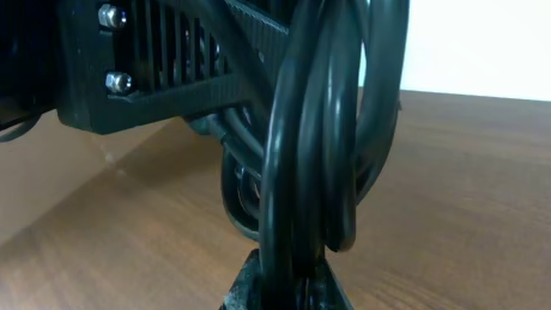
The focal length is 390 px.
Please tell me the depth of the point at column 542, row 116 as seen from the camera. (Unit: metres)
~0.553 m
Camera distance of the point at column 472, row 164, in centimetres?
~53.6 cm
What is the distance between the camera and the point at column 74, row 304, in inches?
~24.7 in
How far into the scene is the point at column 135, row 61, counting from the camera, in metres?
~0.130 m
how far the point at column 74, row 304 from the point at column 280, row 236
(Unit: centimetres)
~66.9 cm
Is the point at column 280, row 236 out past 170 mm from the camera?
No
